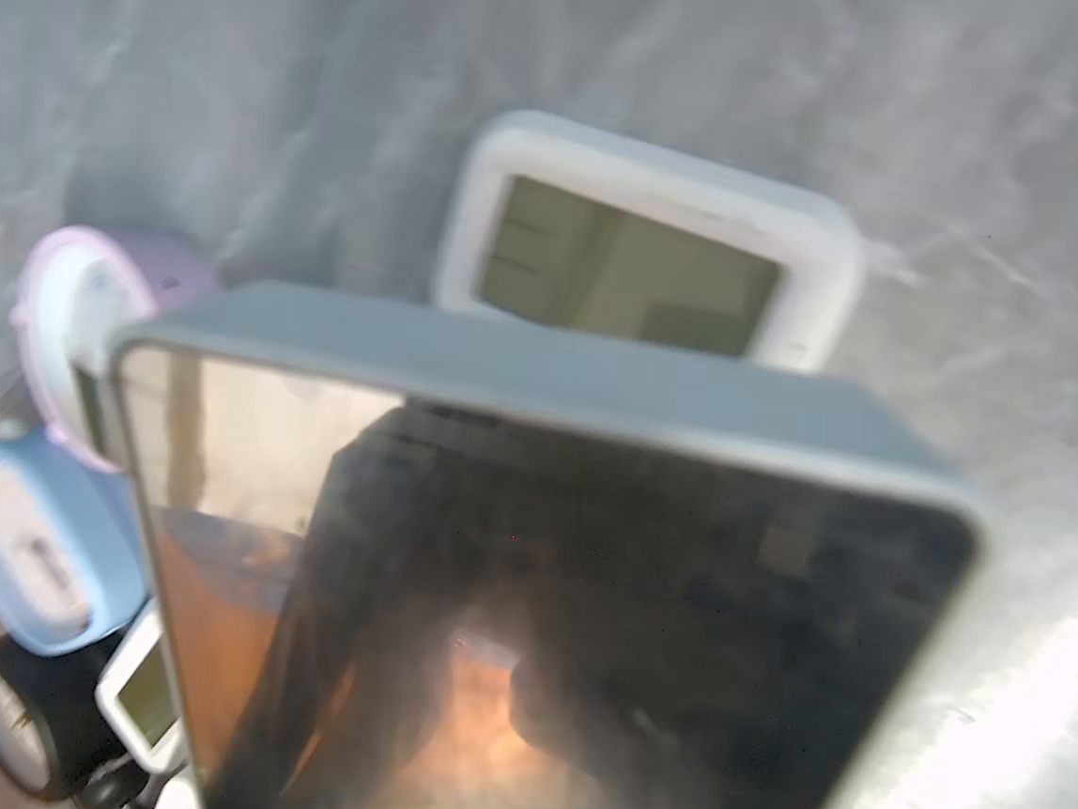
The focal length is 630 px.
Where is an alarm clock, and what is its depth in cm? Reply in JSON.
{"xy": [613, 235], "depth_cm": 14.0}
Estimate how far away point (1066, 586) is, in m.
0.139
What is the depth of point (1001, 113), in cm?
12.7
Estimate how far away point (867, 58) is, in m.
0.135
